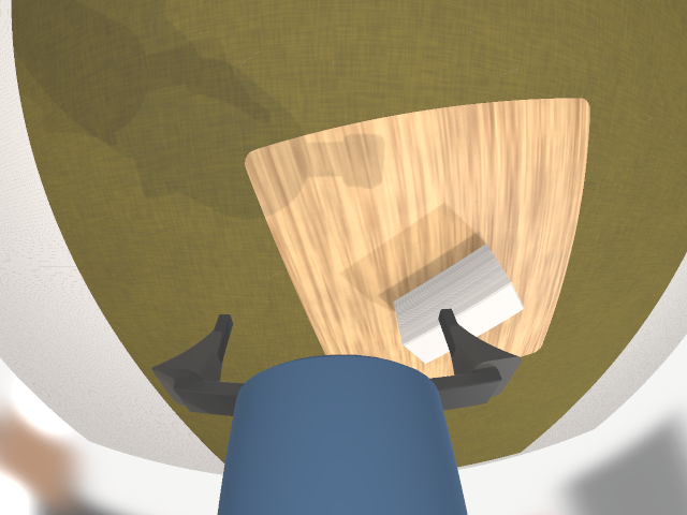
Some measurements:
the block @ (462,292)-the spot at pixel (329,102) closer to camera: the spot at pixel (329,102)
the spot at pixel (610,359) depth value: 40 centimetres
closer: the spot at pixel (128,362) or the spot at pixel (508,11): the spot at pixel (508,11)
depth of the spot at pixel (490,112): 18 centimetres
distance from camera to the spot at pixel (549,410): 50 centimetres
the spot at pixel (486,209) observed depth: 23 centimetres
